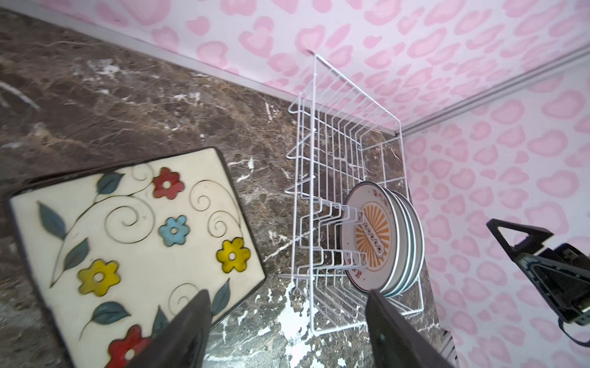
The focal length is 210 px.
<question>What's the lateral misalignment of the square flowered plate near column 134, row 234 relative to the jaws?
(1) left: 7.1 inches (2) right: 7.1 inches</question>
<answer>(1)</answer>
<question>I need the approach-axis distance from the fingertips to the square flowered plate near column 134, row 234.
(1) 5.0 inches (2) 8.9 inches</question>
<answer>(1)</answer>
